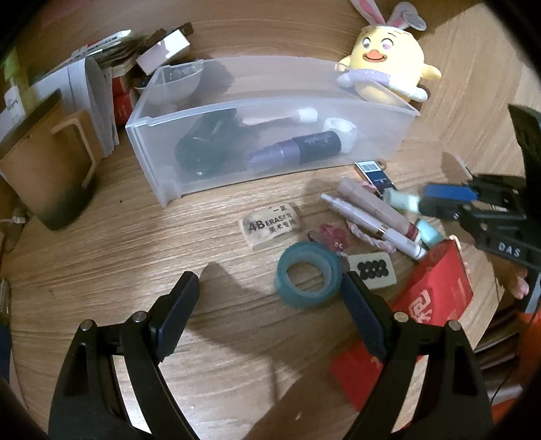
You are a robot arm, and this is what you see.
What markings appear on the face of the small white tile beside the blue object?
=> The face of the tile is marked with dark dots.
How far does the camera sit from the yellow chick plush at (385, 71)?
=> Around 24.2 cm.
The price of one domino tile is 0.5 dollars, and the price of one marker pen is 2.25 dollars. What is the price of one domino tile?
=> 0.5 dollars
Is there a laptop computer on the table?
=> No, there is not.
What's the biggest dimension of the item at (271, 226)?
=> Around 4.1 cm.
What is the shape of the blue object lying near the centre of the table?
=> The blue object is shaped like a ring.
